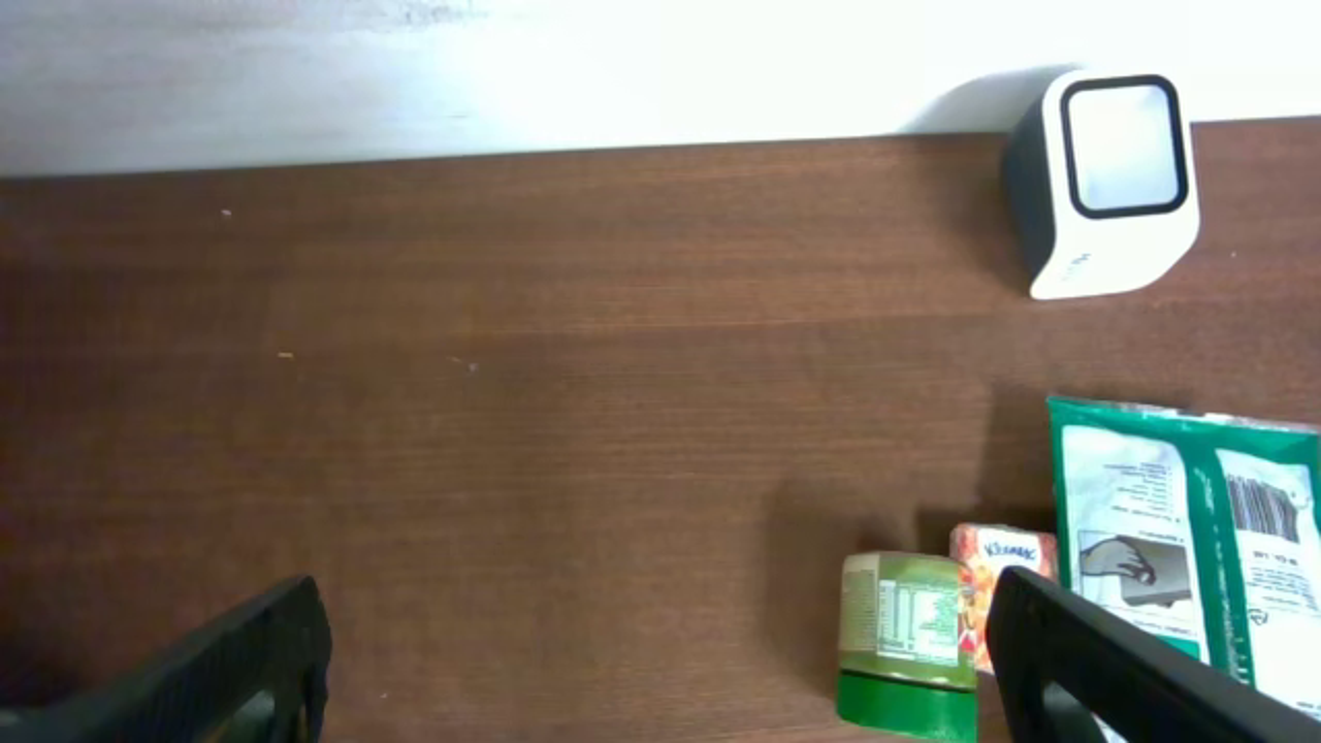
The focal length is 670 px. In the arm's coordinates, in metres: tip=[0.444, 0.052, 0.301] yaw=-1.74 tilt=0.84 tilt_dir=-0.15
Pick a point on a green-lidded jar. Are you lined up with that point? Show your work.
Green-lidded jar: at (905, 651)
Where the gripper would land if lowered vertically: (670, 633)
Gap right in the image ≈ 0.112 m
Gap up in the image ≈ -0.008 m
Image right, in the arm's axes = (cos(yaw), sin(yaw)) = (cos(-1.74), sin(-1.74)) = (-0.168, -0.986)
Image up, in the arm's axes = (-sin(yaw), cos(yaw)) = (0.986, -0.168)
Move = gap right * image right + gap up * image up = 0.112 * (-0.168, -0.986) + (-0.008) * (0.986, -0.168) = (-0.027, -0.109) m
Goal = tip + move = (0.444, 0.052) + (-0.027, -0.109) = (0.417, -0.057) m
Length of the move = sqrt((-0.027)^2 + (-0.109)^2) = 0.112 m
Lined up (within 0.02 m)? 0.112 >= 0.02, so no
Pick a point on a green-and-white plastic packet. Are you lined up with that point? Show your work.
Green-and-white plastic packet: at (1189, 543)
Where the gripper would land if lowered vertically: (670, 633)
Gap right in the image ≈ 0.273 m
Gap up in the image ≈ 0.045 m
Image right, in the arm's axes = (cos(yaw), sin(yaw)) = (cos(-1.74), sin(-1.74)) = (-0.168, -0.986)
Image up, in the arm's axes = (-sin(yaw), cos(yaw)) = (0.986, -0.168)
Move = gap right * image right + gap up * image up = 0.273 * (-0.168, -0.986) + 0.045 * (0.986, -0.168) = (-0.001, -0.277) m
Goal = tip + move = (0.444, 0.052) + (-0.001, -0.277) = (0.443, -0.225) m
Length of the move = sqrt((-0.001)^2 + (-0.277)^2) = 0.277 m
Lined up (within 0.02 m)? 0.277 >= 0.02, so no
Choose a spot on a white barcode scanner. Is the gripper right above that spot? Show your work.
White barcode scanner: at (1099, 176)
Where the gripper would land if lowered vertically: (670, 633)
Gap right in the image ≈ 0.257 m
Gap up in the image ≈ 0.257 m
Image right, in the arm's axes = (cos(yaw), sin(yaw)) = (cos(-1.74), sin(-1.74)) = (-0.168, -0.986)
Image up, in the arm's axes = (-sin(yaw), cos(yaw)) = (0.986, -0.168)
Move = gap right * image right + gap up * image up = 0.257 * (-0.168, -0.986) + 0.257 * (0.986, -0.168) = (0.210, -0.297) m
Goal = tip + move = (0.444, 0.052) + (0.210, -0.297) = (0.654, -0.245) m
Length of the move = sqrt(0.210^2 + (-0.297)^2) = 0.364 m
Lined up (within 0.02 m)? 0.364 >= 0.02, so no
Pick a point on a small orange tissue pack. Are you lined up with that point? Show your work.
Small orange tissue pack: at (993, 547)
Where the gripper would land if lowered vertically: (670, 633)
Gap right in the image ≈ 0.181 m
Gap up in the image ≈ 0.045 m
Image right, in the arm's axes = (cos(yaw), sin(yaw)) = (cos(-1.74), sin(-1.74)) = (-0.168, -0.986)
Image up, in the arm's axes = (-sin(yaw), cos(yaw)) = (0.986, -0.168)
Move = gap right * image right + gap up * image up = 0.181 * (-0.168, -0.986) + 0.045 * (0.986, -0.168) = (0.014, -0.186) m
Goal = tip + move = (0.444, 0.052) + (0.014, -0.186) = (0.458, -0.134) m
Length of the move = sqrt(0.014^2 + (-0.186)^2) = 0.187 m
Lined up (within 0.02 m)? 0.187 >= 0.02, so no
